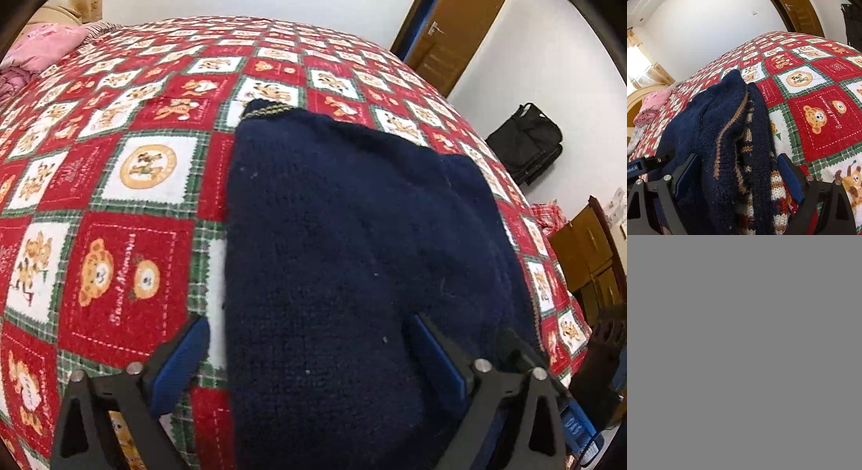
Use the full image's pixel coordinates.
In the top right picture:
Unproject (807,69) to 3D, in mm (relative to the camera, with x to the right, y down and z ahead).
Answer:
(129, -100, 185)

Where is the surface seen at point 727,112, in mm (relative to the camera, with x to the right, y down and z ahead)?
(-17, -5, 118)

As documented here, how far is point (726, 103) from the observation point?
5.38 inches

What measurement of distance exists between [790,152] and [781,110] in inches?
2.55

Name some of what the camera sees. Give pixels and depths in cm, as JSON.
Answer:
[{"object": "sweater", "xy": [704, 126], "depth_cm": 12.0}]

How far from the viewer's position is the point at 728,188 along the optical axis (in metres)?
0.066

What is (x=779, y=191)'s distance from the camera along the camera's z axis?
0.068m

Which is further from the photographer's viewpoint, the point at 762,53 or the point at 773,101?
the point at 762,53

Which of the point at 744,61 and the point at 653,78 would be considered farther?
the point at 653,78

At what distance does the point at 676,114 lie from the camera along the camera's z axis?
1.539ft

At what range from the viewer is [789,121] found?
0.134 metres

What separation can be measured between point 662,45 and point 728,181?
261.6 centimetres

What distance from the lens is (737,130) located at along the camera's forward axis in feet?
0.325

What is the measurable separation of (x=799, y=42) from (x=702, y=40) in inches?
78.40

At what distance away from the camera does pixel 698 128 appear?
12.2cm

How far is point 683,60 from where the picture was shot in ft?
5.707

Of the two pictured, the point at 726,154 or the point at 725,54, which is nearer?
the point at 726,154
